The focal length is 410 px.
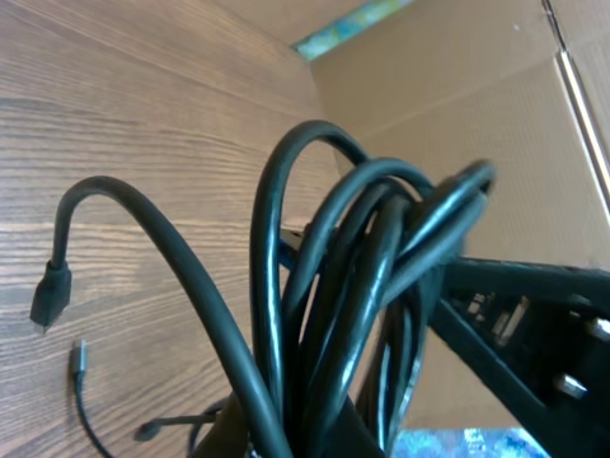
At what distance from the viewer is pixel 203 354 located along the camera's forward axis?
1.496ft

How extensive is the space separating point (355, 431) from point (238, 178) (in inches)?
21.78

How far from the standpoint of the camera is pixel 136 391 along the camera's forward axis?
0.380m

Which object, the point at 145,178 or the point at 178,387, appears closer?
the point at 178,387

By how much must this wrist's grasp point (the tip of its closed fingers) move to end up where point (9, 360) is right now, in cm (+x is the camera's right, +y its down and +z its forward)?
(-22.0, 6.5, 20.9)

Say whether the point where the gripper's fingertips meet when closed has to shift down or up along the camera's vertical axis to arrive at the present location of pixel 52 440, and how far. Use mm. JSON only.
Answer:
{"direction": "down", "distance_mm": 130}

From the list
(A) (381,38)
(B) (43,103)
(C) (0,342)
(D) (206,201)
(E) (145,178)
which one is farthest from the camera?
(A) (381,38)

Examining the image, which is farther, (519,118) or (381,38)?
(381,38)

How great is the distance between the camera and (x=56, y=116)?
1.278 ft

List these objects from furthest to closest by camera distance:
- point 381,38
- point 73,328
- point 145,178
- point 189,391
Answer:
point 381,38 > point 145,178 > point 189,391 > point 73,328

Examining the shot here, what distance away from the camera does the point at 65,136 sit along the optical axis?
15.40 inches

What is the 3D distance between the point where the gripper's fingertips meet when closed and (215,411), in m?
0.399

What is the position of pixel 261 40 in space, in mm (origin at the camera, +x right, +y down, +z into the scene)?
(-81, -350, 763)

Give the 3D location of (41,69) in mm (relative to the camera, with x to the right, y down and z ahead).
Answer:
(-253, -153, 389)

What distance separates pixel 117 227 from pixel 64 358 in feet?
0.434

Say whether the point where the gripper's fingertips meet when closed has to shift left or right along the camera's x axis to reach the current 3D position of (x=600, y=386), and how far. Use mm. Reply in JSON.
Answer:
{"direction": "right", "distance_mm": 92}

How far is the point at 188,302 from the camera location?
0.458 metres

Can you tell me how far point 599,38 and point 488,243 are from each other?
1.178 feet

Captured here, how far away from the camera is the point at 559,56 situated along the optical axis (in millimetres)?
671

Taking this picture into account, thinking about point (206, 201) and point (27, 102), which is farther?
point (206, 201)

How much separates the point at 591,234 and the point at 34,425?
0.757 metres

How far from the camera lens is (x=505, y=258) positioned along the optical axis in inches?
28.32

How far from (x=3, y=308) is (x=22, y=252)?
47 mm

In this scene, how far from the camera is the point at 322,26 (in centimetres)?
82.6

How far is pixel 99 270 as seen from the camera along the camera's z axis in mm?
383

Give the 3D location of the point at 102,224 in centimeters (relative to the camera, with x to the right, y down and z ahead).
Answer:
(-19.8, -0.4, 39.8)
